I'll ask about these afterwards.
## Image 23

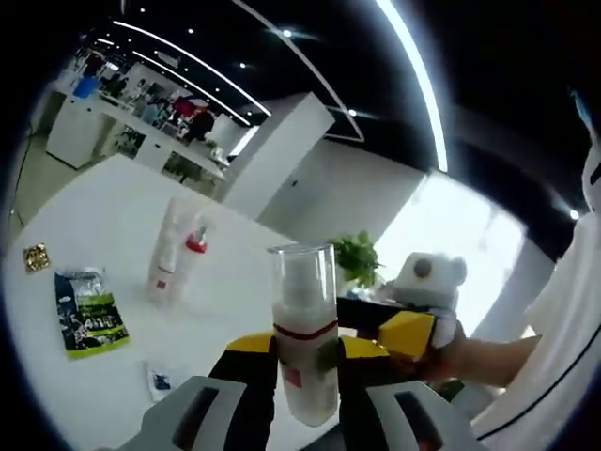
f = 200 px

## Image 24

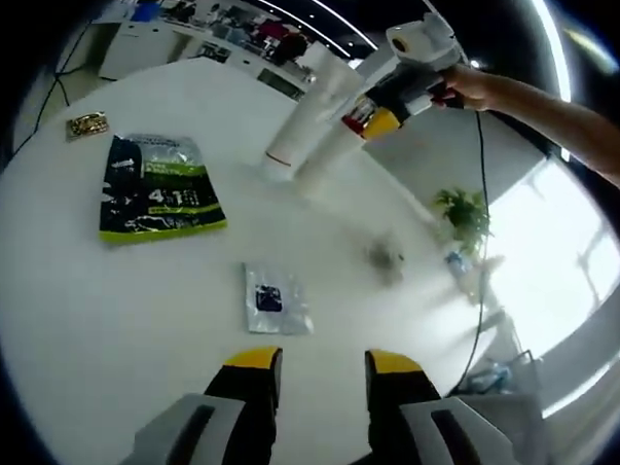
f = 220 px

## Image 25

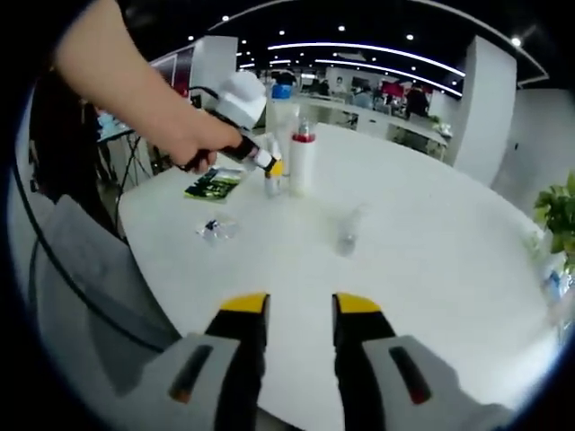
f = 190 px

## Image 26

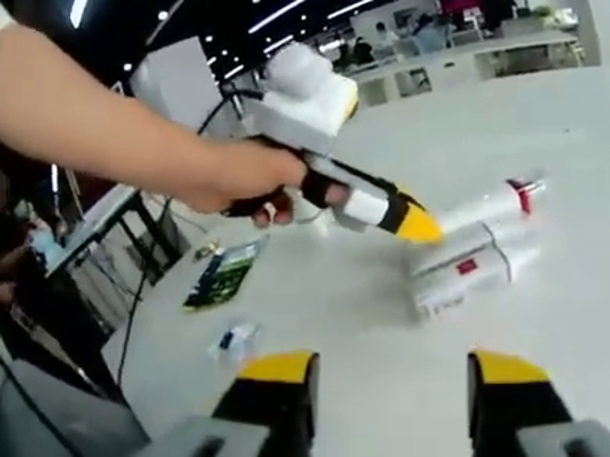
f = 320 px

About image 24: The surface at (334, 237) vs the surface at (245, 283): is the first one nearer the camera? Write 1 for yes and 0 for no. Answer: 0
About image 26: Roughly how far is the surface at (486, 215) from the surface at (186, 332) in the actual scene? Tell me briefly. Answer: Around 39.3cm.
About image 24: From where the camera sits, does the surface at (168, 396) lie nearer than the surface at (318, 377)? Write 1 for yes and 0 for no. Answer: 1
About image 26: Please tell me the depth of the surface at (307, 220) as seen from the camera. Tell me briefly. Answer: Maybe 41.9cm.
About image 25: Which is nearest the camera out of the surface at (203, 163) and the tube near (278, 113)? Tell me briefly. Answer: the surface at (203, 163)
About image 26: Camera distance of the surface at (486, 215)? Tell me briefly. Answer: The surface at (486, 215) sits about 25.1cm away.
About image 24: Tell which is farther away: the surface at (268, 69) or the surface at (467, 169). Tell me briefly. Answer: The surface at (467, 169), by depth.
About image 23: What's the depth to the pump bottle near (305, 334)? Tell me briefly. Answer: That's 8.6cm.
